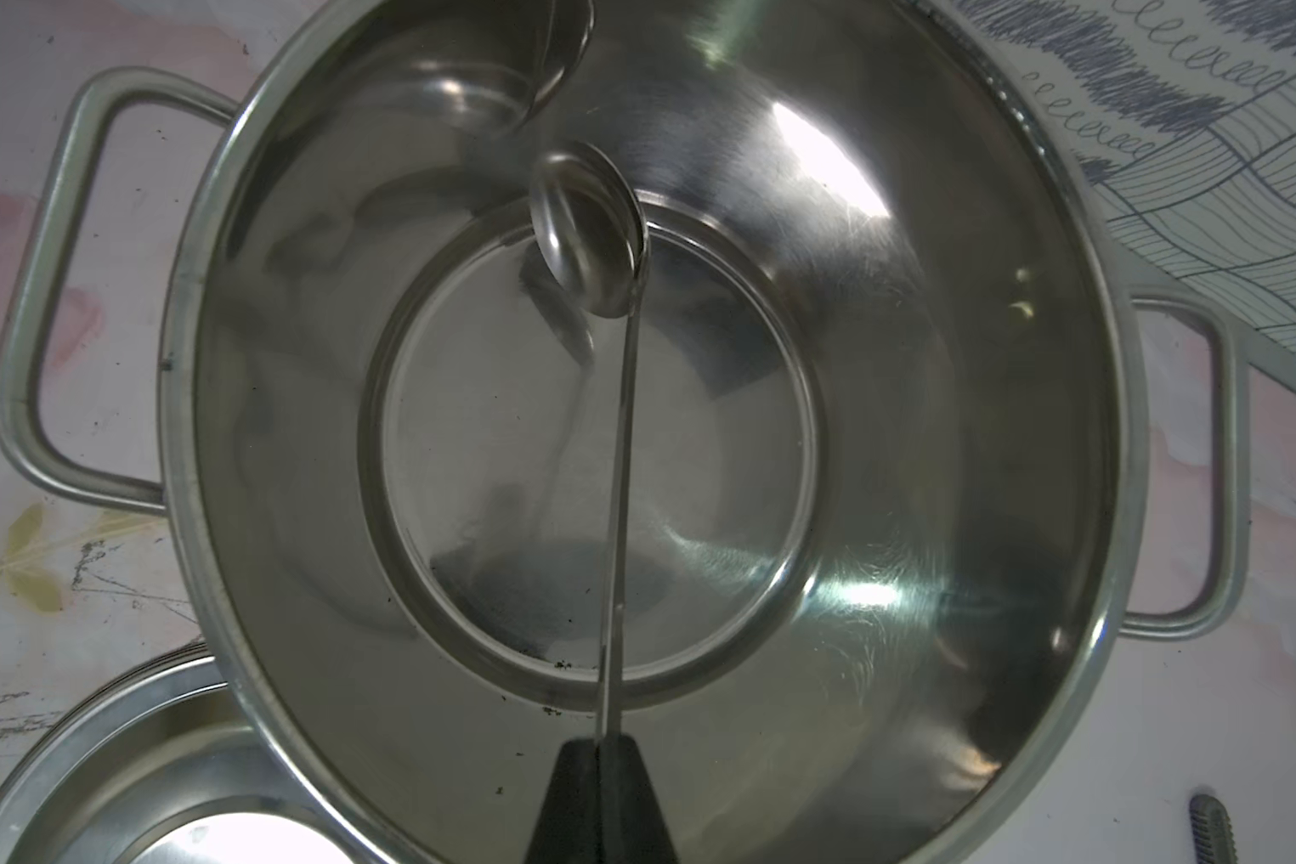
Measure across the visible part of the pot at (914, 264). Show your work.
Physical span ~ 26.2 cm
Edge pixels: (297, 33), (1005, 815)
Span in pixels = sqrt((1005 - 297)**2 + (815 - 33)**2) = 1055 px
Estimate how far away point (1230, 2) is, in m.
0.259
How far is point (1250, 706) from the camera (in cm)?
35.4
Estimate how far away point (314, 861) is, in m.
0.265
